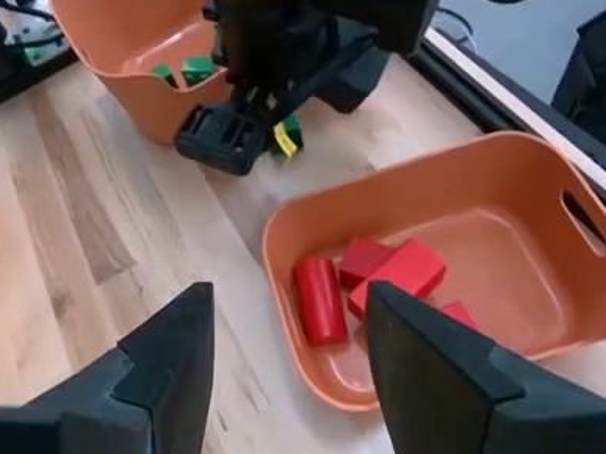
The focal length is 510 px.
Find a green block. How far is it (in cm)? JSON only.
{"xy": [196, 66], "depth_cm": 50.6}
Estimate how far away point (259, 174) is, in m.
0.466
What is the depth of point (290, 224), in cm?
35.0
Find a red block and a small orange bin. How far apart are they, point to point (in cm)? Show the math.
Red block: pixel (367, 254), depth ≈ 37.1 cm
Small orange bin: pixel (492, 199), depth ≈ 38.5 cm
Gap across the image ≈ 10.8 cm
Depth gap = 38.5 - 37.1 = 1.4 cm
Distance = sqrt(gap across the image^2 + depth gap^2) = sqrt(10.8^2 + 1.4^2) = 10.9 cm
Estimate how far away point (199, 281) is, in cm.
42.8
